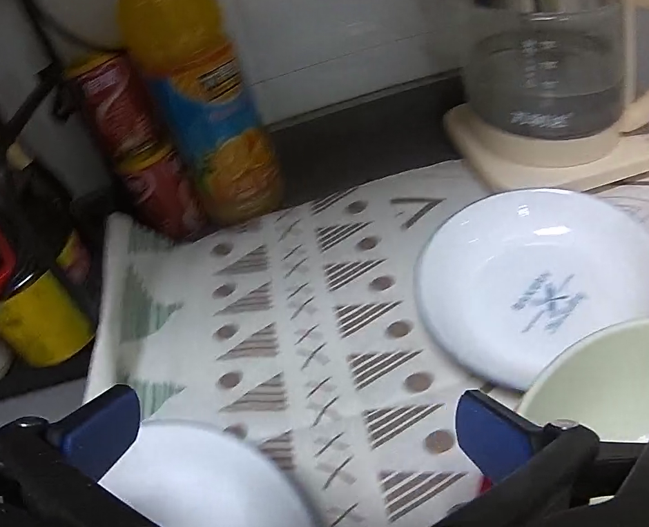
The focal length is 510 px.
Camera-to-point (175, 254) range in centimeters? Roughly is fine. Just the number.

47

Depth-wise, point (251, 181) or point (188, 85): which comes first?

point (188, 85)

Which is at a greater distance from the camera, point (150, 305) or point (495, 251)?

point (150, 305)

Less than 20 centimeters from the camera: is that where point (476, 18) is? Reply YES or NO.

NO

Does the gap between the lens and point (603, 462) exceed 4.7 centimeters? Reply YES or NO.

YES

In the actual world, point (188, 85) is how far from point (603, 462) in centimeters? Roughly is fine. Just the number.

39

Tell me how far it is between point (495, 251) and point (175, 254). [centimeters] Roughly is fine. Just the number.

29

Measure how far point (251, 181) and point (150, 305) are from each other. [centimeters] Roughly is fine. Just the number.

14

